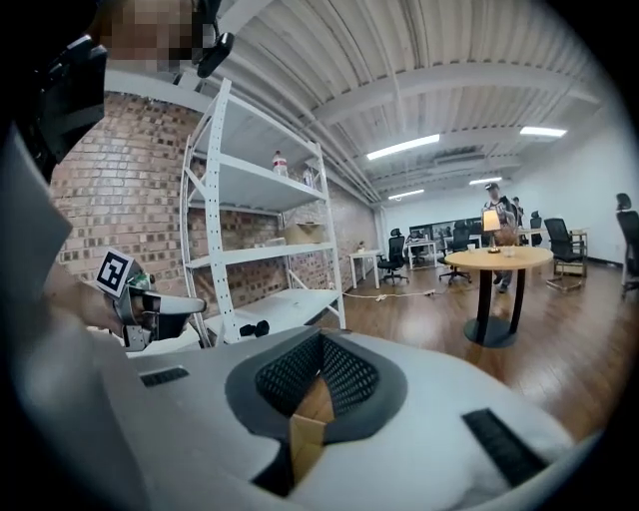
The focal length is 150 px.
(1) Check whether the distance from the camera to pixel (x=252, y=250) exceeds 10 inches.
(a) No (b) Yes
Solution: b
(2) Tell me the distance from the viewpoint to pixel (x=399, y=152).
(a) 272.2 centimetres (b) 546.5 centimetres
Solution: a
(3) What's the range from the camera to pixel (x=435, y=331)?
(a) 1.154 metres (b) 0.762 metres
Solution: a
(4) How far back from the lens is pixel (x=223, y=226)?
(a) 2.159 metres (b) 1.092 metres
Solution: b
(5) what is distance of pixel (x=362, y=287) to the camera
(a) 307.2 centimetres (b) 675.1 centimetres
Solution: a
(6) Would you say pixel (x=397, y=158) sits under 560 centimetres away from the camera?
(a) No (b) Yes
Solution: b
